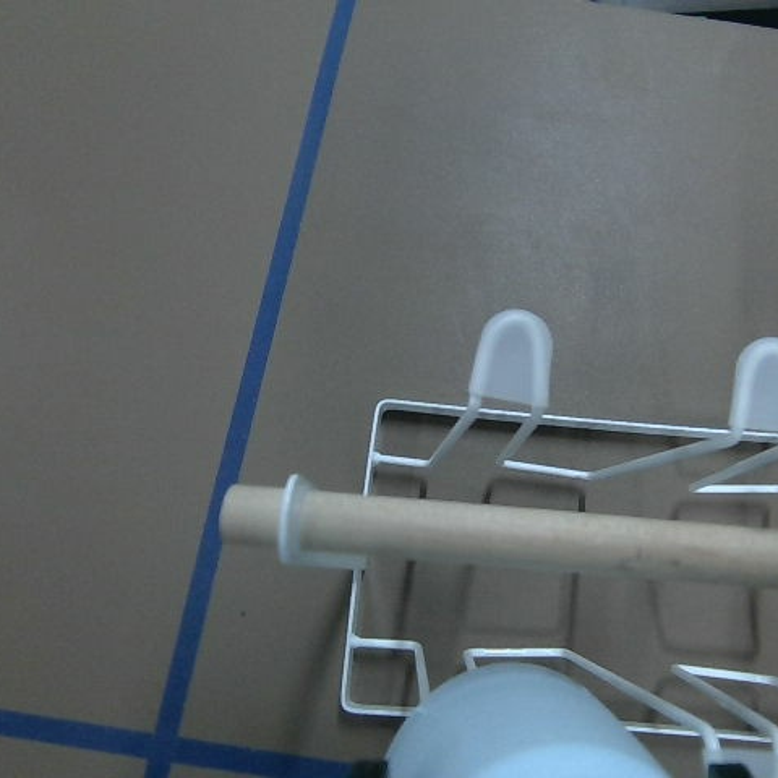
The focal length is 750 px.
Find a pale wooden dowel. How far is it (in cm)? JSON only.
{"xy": [436, 530], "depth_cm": 16.6}
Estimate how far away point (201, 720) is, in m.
0.312
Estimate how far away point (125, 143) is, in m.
0.380
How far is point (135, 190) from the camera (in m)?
0.374
